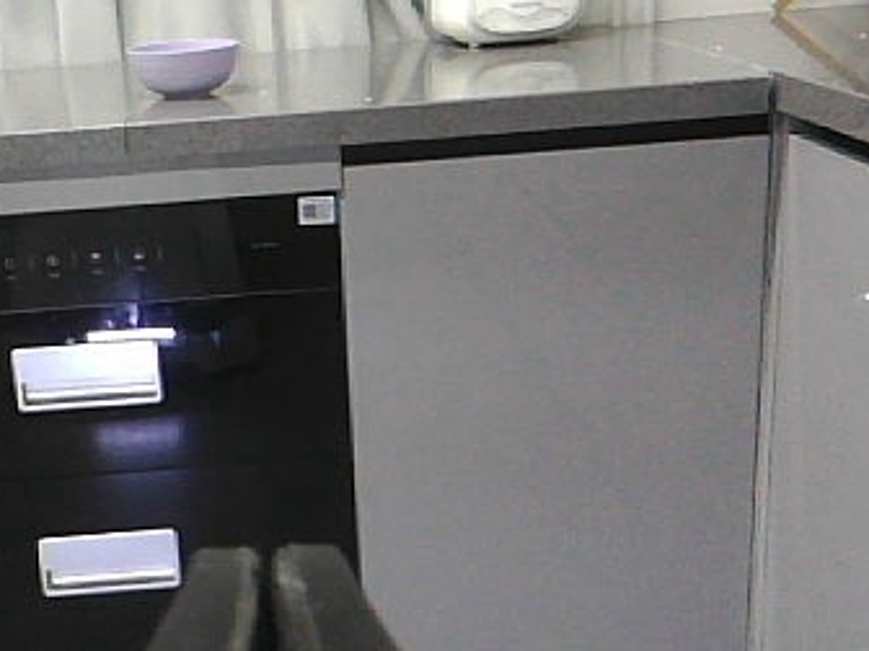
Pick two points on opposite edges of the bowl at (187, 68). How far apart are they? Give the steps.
Real size ≈ 11.3 cm
Opposite edges: (135, 68), (234, 68)
Size in the image = 234 − 135 = 99 px
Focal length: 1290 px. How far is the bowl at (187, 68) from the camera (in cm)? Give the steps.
Depth = focal length × real size ÷ size in the image = 1290 × 11.3 ÷ 99 = 147.2 cm
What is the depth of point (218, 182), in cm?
138.2
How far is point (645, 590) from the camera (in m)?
1.555
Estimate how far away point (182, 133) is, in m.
1.350
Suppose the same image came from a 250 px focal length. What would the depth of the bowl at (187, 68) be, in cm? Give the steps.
Depth = focal length × real size ÷ size in the image = 250 × 11.3 ÷ 99 = 28.5 cm
